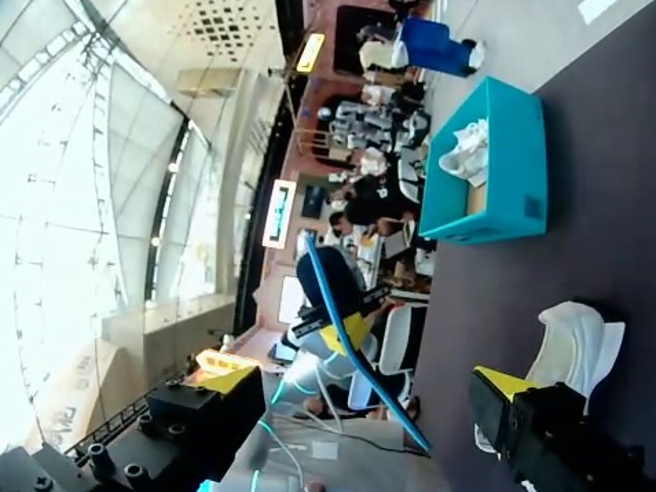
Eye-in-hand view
Operator: In this picture, how far from the camera is the point at (200, 92), in metres? Answer in JSON.
Robot: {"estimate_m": 5.43}
Operator: In this picture, how far from the camera is the white shoe at pixel (465, 149), in metres? Answer in JSON.
Robot: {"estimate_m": 0.60}
Operator: In this picture, how far from the camera is the point at (526, 73), in metres? Answer in JSON.
Robot: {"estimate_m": 1.47}
Operator: In this picture, how far from the camera is the point at (145, 113), in metres? Answer in JSON.
Robot: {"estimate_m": 4.37}
